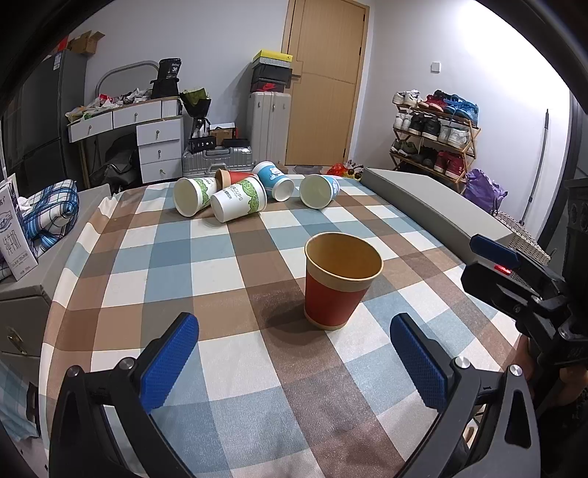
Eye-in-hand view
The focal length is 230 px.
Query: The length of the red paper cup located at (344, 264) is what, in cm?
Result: 9.4 centimeters
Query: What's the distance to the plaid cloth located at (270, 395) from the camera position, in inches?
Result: 6.3 inches
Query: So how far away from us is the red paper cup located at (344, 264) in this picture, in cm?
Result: 23.2 centimeters
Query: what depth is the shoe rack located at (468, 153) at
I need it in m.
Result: 1.038 meters
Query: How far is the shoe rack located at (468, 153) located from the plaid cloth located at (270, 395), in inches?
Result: 64.2 inches
